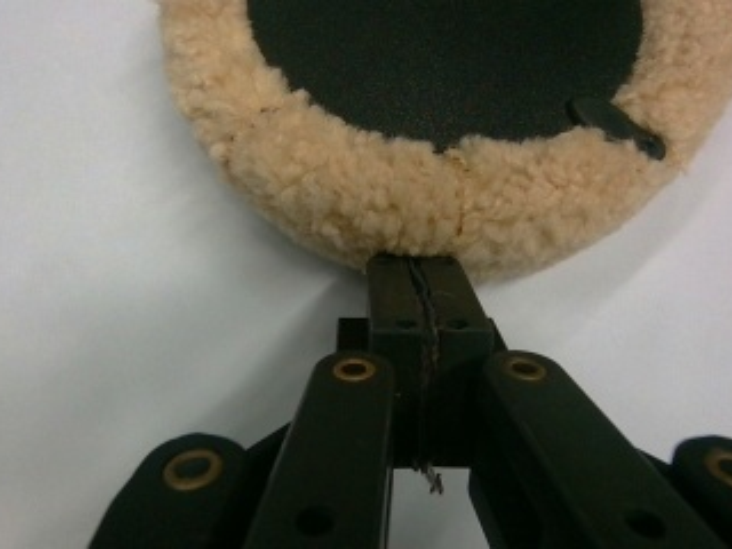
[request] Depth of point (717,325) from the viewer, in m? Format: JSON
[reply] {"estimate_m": 0.114}
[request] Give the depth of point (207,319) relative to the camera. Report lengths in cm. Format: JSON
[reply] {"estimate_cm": 11.2}
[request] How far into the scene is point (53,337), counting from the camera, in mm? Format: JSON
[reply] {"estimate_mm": 109}
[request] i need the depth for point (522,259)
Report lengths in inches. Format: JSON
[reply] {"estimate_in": 3.8}
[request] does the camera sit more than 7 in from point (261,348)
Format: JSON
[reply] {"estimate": false}
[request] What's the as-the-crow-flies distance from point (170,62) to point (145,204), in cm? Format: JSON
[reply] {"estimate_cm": 3.6}
